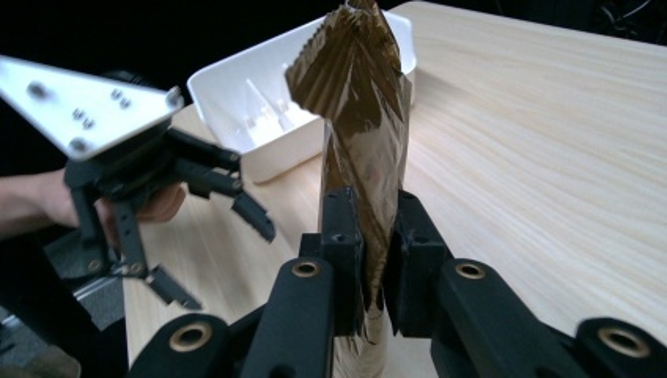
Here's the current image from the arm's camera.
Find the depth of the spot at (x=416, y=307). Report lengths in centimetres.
It's 7.7 cm away.
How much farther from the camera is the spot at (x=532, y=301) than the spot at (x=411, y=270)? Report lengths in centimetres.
Roughly 14.3 cm farther from the camera.
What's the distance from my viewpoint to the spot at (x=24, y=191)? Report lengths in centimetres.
Roughly 28.7 cm.
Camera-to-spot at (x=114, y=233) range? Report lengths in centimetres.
It's roughly 22.5 cm from the lens.
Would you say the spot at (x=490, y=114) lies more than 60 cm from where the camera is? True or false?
False
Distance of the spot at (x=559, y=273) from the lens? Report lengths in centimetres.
It's roughly 22.5 cm from the lens.
